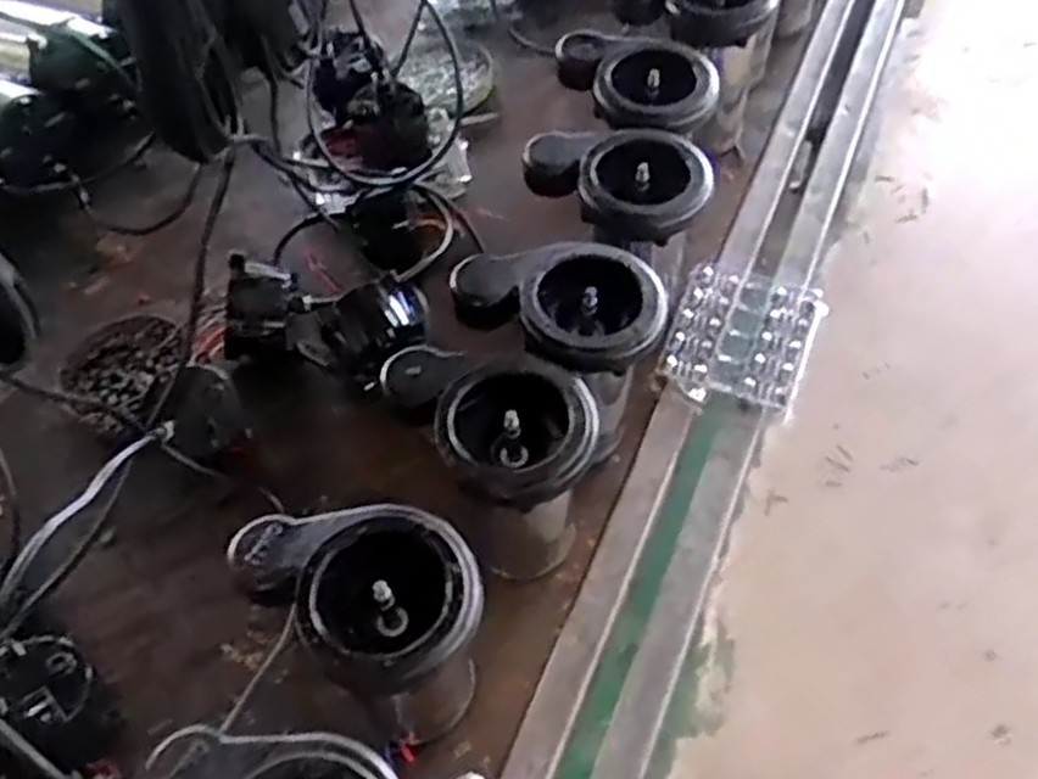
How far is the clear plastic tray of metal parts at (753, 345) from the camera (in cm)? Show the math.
Edges: (671, 326), (807, 361)
Actual size ≈ 14.2 cm
Size in pixels = √((807 - 671)² + (361 - 326)²) = 140 px
Focal length ≈ 900 px
Distance = focal length · actual size / size in pixels = 900 · 14.2 / 140 = 91.3 cm
